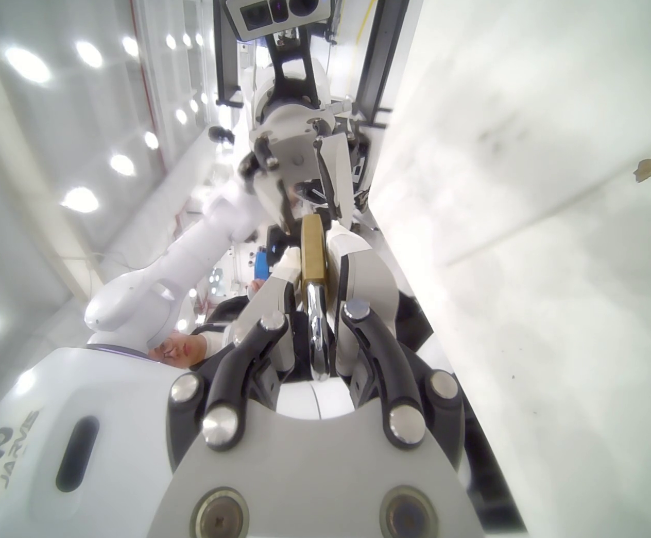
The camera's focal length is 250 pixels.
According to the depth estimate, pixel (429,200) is 347 millimetres from the camera.
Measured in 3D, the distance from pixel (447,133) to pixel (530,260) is 196 millimetres.
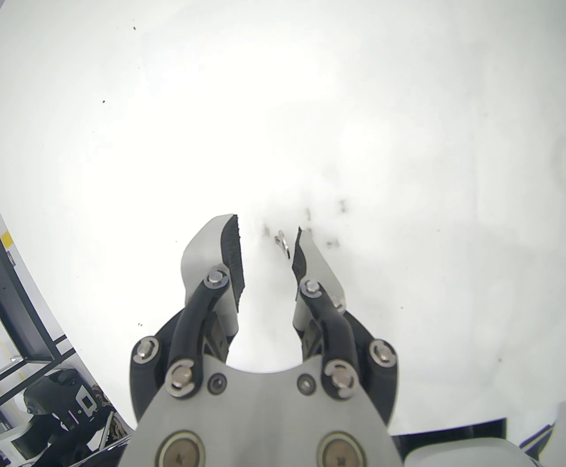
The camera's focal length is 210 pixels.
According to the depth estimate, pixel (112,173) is 191 millimetres from the camera.
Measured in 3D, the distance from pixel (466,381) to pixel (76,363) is 2342 millimetres.
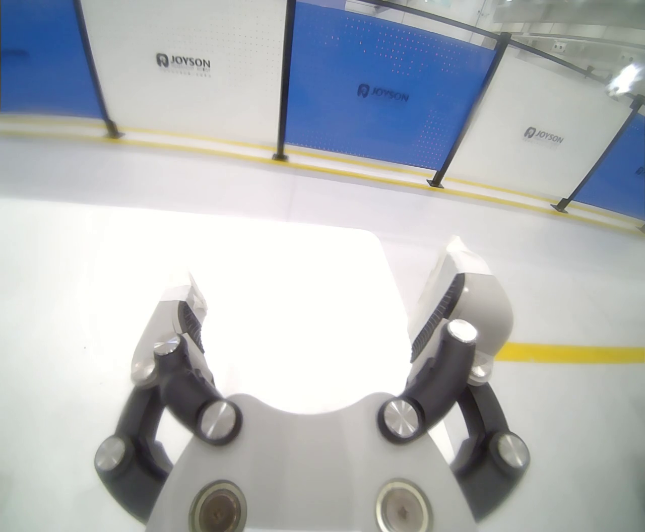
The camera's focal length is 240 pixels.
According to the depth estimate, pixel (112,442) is 66 millimetres from the camera.
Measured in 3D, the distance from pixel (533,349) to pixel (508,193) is 1724 millimetres.
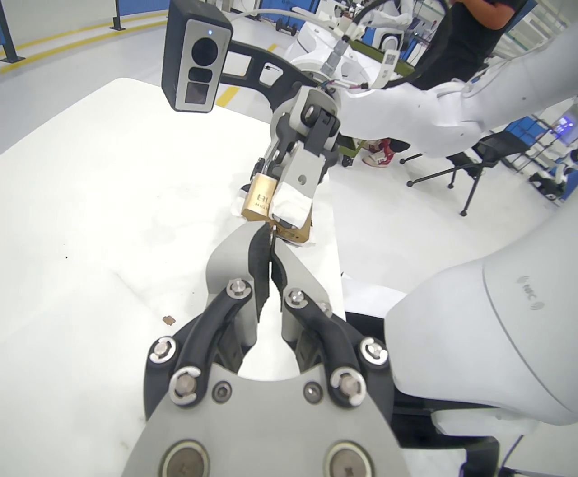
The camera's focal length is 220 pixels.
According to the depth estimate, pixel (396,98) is 290 millimetres from the camera.
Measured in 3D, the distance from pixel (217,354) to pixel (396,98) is 376 millimetres.
